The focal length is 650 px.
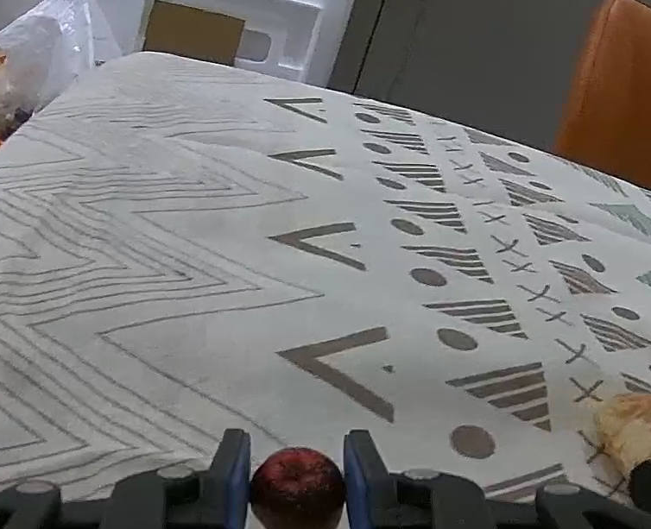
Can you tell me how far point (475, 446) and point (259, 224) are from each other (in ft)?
0.47

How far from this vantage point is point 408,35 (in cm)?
160.1

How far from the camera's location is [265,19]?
155.1 centimetres

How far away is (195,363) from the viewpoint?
0.696 feet

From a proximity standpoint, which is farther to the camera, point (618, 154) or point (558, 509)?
point (618, 154)

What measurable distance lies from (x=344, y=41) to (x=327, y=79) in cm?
11.2

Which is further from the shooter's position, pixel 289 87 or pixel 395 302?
pixel 289 87

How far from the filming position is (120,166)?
0.31 metres

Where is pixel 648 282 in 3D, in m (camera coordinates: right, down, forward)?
(0.206, 0.010, 0.373)

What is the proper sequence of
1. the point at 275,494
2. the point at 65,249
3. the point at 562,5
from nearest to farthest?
the point at 275,494
the point at 65,249
the point at 562,5

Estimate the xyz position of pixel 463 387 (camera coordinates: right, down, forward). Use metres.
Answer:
(0.053, 0.047, 0.240)

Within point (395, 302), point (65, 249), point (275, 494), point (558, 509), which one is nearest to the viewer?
point (558, 509)

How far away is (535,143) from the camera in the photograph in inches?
69.45

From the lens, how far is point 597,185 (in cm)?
48.7

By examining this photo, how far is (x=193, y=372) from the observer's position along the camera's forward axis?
0.21 metres

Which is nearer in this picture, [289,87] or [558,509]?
[558,509]

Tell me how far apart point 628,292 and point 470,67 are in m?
1.42

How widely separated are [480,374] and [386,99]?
5.044ft

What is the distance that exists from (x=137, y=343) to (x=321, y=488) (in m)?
0.11

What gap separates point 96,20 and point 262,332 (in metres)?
1.42

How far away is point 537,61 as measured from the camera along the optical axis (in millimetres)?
1632

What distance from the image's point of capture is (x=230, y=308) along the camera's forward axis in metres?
0.24

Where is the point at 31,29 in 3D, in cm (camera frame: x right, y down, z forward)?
(-68.9, -56.4, 133.8)
